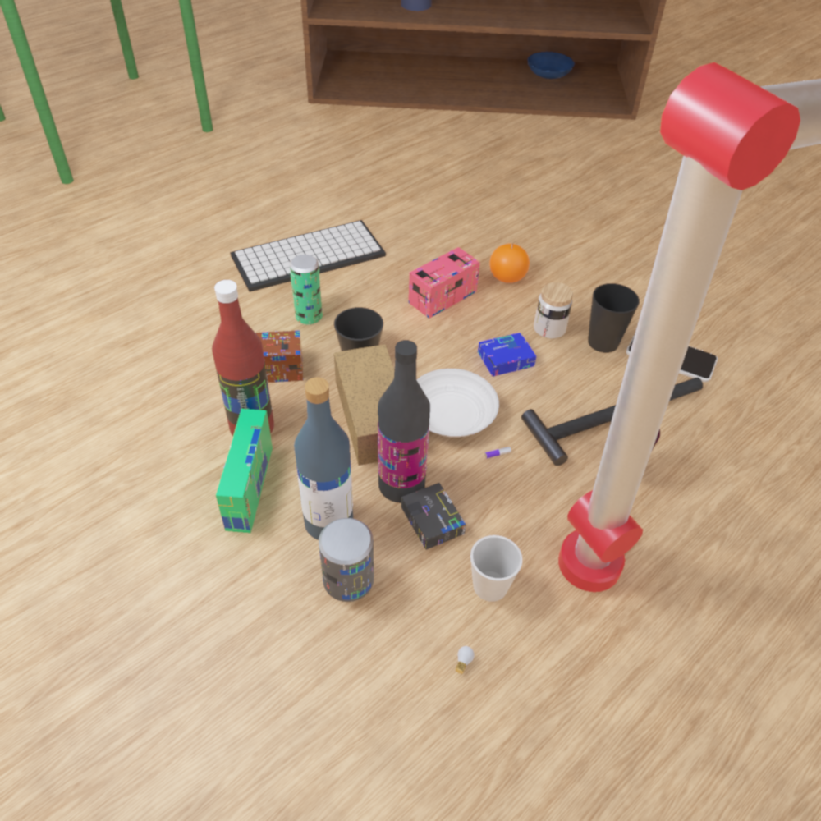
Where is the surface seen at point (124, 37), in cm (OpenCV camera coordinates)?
(-76.8, -100.1, 207.4)

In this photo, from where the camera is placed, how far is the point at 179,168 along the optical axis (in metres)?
1.856

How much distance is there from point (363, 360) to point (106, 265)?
65.0 cm

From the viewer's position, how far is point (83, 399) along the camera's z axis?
134.9 cm

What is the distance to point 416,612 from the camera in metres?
1.096

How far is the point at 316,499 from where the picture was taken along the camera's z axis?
1.090 m

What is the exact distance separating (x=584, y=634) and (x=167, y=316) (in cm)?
96.5

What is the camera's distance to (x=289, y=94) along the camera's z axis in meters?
2.123

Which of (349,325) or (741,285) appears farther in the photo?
(741,285)

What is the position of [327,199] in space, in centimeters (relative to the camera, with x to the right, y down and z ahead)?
(-19.3, -48.9, 178.7)

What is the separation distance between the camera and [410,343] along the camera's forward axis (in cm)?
102.8

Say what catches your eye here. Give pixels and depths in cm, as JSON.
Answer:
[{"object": "can", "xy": [346, 559], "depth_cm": 102.4}, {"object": "keyboard", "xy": [319, 244], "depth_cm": 164.2}]

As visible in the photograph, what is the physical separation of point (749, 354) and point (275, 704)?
1.065 meters

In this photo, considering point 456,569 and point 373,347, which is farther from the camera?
point 373,347

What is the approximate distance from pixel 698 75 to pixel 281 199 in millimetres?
1302

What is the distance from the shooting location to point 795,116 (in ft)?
1.937

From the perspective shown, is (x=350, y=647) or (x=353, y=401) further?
(x=353, y=401)

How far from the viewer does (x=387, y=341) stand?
147.1cm
